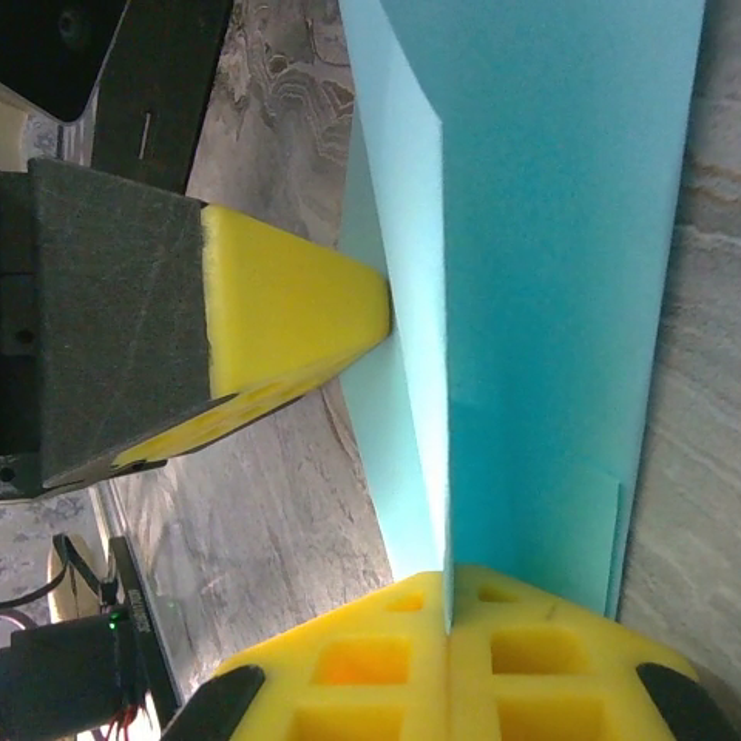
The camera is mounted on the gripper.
In the camera picture, the vertical way to aim at the light-blue paper at (514, 161) is up.
The lateral offset of the light-blue paper at (514, 161) from the gripper fingertips is 1 centimeter right.
The forward offset of the light-blue paper at (514, 161) from the gripper's fingertips along the approach axis is 3 centimeters.
